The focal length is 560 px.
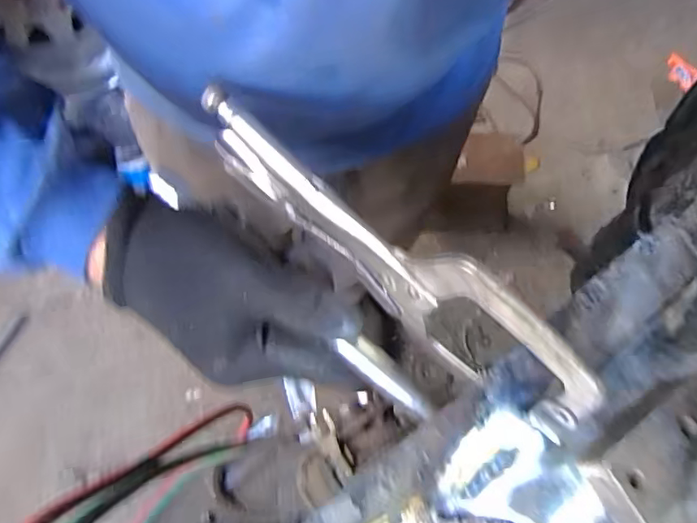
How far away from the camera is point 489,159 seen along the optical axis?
1274mm

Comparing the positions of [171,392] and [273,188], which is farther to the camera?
[171,392]

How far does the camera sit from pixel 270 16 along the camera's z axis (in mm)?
297

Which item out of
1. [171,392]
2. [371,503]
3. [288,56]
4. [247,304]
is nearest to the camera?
[371,503]

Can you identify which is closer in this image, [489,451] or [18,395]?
[489,451]

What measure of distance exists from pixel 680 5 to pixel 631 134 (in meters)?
0.575

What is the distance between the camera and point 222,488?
1191mm

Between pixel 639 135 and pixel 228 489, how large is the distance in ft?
4.517

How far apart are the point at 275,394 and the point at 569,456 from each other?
3.487 feet

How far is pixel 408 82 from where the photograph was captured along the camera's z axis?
391 millimetres

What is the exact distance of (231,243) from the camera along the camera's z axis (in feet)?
0.964

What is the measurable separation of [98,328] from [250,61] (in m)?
1.208

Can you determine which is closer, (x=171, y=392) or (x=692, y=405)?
(x=692, y=405)

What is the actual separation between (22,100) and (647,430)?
35.1cm

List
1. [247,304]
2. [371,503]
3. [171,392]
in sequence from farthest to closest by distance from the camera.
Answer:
1. [171,392]
2. [247,304]
3. [371,503]

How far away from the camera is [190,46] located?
0.334 meters

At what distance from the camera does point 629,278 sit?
1.055 feet

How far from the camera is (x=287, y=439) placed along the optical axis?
4.047 feet

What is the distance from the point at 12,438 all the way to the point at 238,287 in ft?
4.064

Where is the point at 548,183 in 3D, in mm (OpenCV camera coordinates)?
(530, -208, 1492)

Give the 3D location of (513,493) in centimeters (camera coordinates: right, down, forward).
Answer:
(7.9, 11.1, 26.9)

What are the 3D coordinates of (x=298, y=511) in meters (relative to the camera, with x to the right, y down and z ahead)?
(-0.103, 0.517, 1.167)

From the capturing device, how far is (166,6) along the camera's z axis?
31.4 cm
